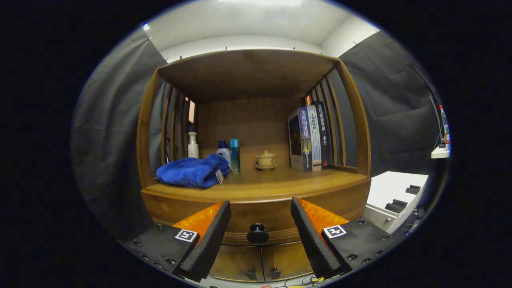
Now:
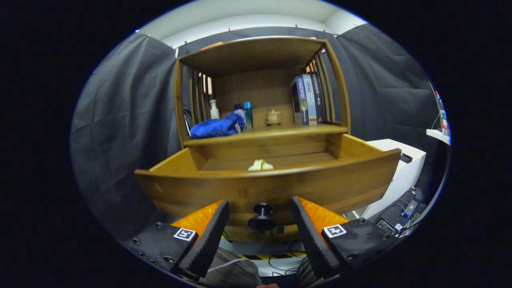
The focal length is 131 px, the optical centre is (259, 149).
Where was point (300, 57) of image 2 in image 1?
[303, 81]
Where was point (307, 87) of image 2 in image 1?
[312, 122]
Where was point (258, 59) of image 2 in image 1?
[253, 84]
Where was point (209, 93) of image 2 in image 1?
[190, 123]
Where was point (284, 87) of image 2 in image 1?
[279, 121]
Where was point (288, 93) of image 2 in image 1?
[284, 130]
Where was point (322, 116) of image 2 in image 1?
[327, 159]
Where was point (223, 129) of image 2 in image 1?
[198, 180]
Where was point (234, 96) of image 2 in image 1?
[219, 129]
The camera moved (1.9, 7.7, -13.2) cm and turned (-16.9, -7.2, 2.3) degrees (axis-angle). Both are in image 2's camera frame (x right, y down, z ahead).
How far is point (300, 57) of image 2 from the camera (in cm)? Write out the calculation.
Match in image 1: (303, 81)
Lens distortion: too large to triangulate
Depth by eye ≈ 45.6 cm
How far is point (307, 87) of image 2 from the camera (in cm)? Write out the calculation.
Match in image 1: (312, 122)
Lens distortion: too large to triangulate
Depth by eye ≈ 47.4 cm
